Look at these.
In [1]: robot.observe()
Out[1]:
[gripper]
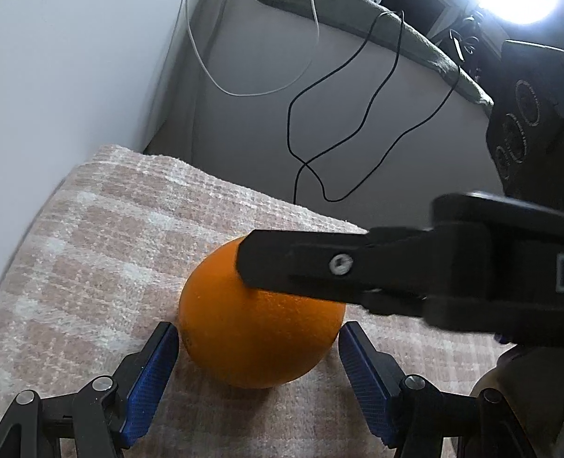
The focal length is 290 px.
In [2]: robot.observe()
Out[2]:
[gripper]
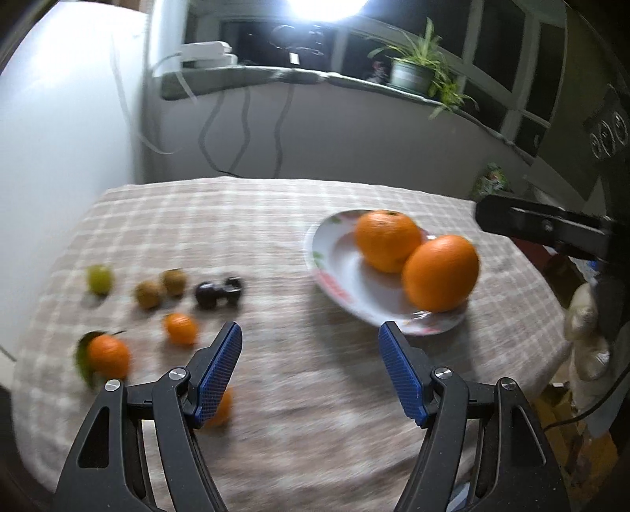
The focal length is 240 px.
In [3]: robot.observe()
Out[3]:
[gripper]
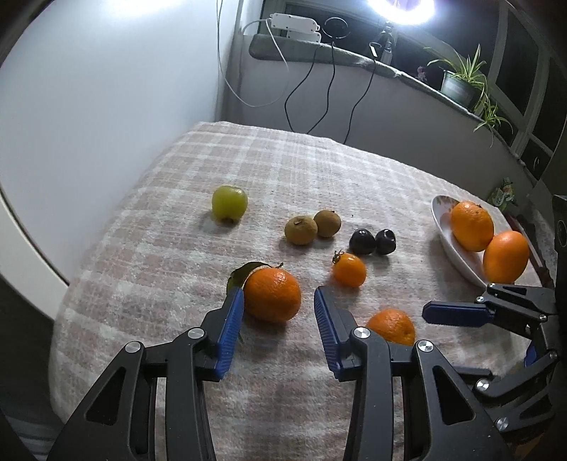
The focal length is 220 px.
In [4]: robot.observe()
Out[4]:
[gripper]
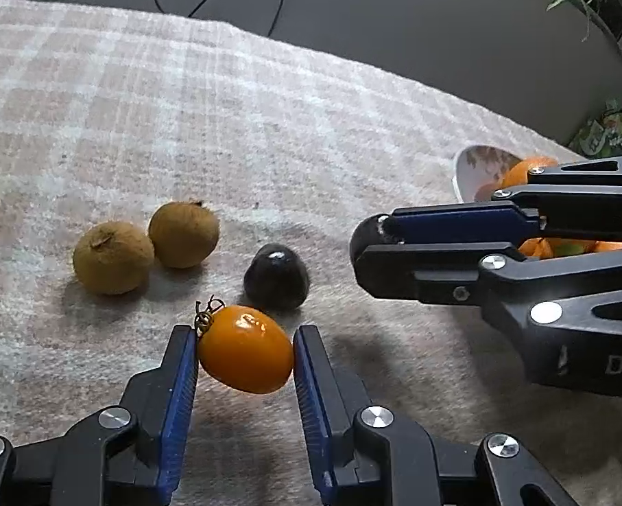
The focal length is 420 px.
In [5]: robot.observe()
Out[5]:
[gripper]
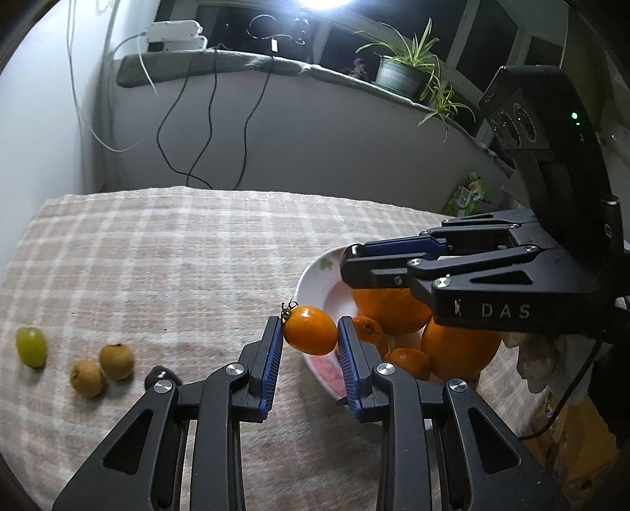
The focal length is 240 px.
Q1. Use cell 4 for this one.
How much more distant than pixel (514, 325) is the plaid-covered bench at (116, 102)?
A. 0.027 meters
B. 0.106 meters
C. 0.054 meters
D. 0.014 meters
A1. B

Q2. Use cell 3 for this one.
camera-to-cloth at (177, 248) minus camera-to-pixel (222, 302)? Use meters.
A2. 0.023 meters

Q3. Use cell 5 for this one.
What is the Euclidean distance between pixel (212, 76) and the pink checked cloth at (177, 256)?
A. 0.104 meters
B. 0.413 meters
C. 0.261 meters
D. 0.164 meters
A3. B

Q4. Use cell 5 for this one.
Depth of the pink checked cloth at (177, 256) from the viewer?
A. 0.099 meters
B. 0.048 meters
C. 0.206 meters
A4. C

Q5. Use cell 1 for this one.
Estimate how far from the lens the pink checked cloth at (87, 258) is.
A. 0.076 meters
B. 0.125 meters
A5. B

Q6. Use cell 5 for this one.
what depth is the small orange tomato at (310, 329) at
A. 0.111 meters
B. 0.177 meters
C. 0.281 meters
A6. A

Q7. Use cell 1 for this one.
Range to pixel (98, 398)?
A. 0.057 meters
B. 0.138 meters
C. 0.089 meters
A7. A

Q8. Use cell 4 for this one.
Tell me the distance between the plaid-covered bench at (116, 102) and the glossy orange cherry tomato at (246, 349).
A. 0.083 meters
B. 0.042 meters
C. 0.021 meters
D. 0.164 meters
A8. D

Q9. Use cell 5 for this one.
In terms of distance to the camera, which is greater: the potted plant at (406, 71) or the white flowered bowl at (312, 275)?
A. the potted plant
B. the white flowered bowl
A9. A

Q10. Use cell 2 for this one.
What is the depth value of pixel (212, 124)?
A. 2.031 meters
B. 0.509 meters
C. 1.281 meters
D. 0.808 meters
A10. B

